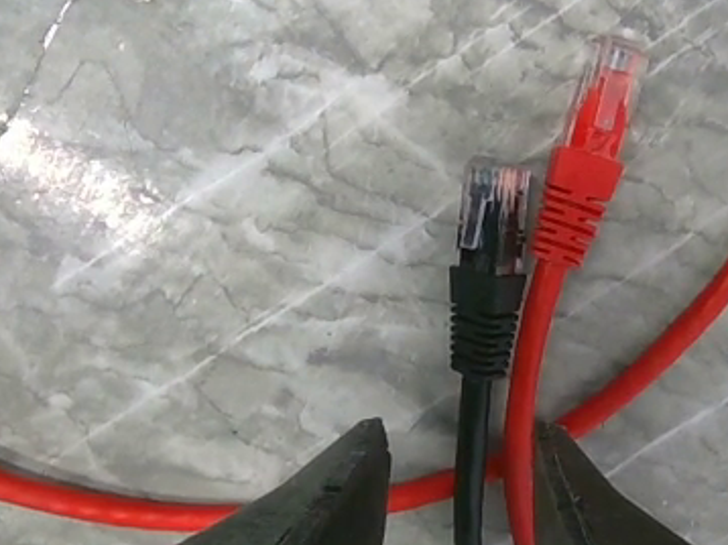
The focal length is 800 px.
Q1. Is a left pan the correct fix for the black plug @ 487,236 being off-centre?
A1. no

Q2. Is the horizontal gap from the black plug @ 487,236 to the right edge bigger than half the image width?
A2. no

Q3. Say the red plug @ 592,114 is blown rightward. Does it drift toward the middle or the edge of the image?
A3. the edge

